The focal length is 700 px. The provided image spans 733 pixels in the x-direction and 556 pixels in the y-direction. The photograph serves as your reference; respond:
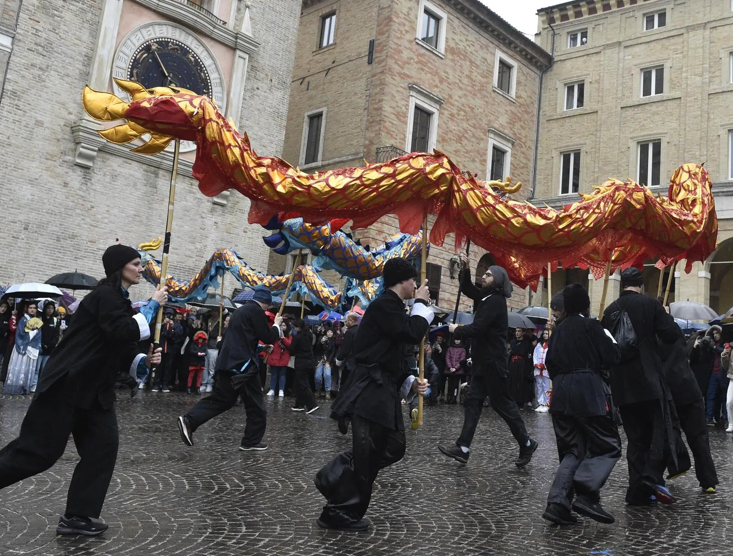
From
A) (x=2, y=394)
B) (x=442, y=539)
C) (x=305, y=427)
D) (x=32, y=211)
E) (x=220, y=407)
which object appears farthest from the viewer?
(x=32, y=211)

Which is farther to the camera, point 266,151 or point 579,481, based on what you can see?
point 266,151

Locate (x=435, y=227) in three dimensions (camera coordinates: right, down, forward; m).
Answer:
(0.66, -0.48, 6.61)

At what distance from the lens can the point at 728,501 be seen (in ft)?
19.4

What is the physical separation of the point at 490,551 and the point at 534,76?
90.7ft

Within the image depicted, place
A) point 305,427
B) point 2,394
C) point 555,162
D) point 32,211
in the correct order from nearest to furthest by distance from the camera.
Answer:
point 305,427, point 2,394, point 32,211, point 555,162

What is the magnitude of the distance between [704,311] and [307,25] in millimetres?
18505

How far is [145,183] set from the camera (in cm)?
1886

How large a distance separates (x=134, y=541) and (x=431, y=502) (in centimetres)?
225

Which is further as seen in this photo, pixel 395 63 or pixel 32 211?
pixel 395 63

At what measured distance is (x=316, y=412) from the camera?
39.0ft

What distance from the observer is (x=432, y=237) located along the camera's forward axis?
6.53m

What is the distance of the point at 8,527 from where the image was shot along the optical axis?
13.7 feet

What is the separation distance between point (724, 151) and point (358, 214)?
21.9 m

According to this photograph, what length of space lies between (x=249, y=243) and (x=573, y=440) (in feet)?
54.2

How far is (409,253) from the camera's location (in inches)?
567

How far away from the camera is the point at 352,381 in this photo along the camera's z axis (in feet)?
15.3

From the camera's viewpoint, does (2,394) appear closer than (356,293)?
Yes

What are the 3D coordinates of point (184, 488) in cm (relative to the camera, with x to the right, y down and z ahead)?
(-139, 161, 544)

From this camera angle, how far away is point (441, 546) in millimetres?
4178

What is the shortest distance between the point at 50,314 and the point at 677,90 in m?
22.7

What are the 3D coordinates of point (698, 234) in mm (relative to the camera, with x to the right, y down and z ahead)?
(3526, -462, 7325)

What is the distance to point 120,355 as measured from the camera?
14.2 ft
